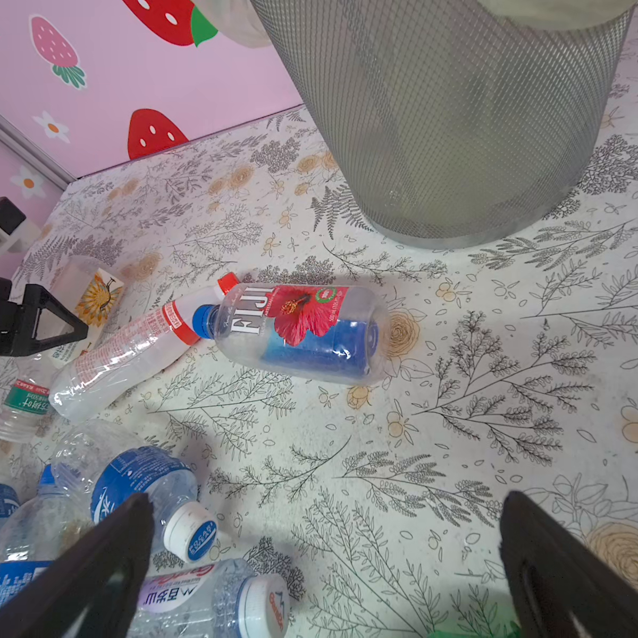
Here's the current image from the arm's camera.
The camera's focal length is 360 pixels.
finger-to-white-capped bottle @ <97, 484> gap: 25.1 centimetres.
